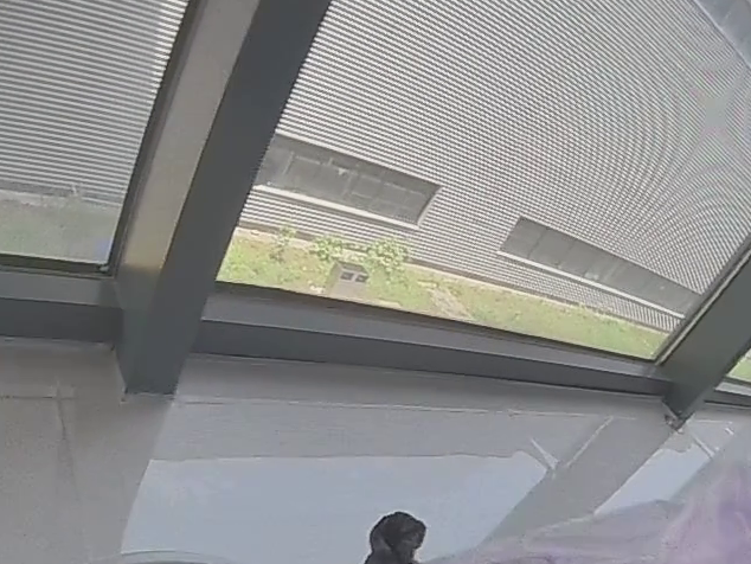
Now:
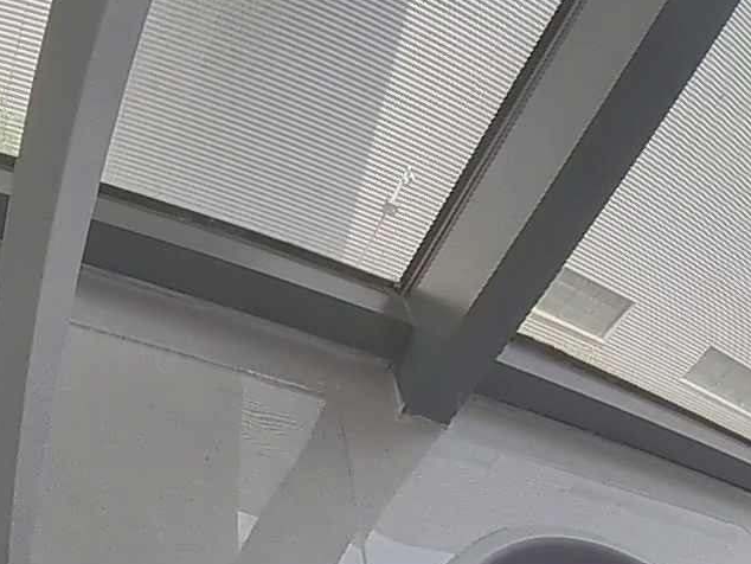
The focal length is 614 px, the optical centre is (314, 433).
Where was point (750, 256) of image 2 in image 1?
[463, 166]
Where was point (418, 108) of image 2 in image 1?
[82, 98]
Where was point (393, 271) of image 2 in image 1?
[100, 256]
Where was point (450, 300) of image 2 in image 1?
[147, 277]
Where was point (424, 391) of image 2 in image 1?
[140, 368]
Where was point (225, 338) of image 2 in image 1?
out of view
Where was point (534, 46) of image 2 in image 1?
[186, 14]
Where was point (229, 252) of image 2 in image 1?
out of view
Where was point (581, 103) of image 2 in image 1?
[218, 75]
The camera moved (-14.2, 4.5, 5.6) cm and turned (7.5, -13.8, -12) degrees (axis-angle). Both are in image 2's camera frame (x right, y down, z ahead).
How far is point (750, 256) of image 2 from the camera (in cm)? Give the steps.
In image 1: (463, 166)
Lens distortion: too large to triangulate
Depth by eye ≈ 76.1 cm
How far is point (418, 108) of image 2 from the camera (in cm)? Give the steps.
In image 1: (82, 98)
Lens distortion: too large to triangulate
Depth by eye ≈ 62.3 cm
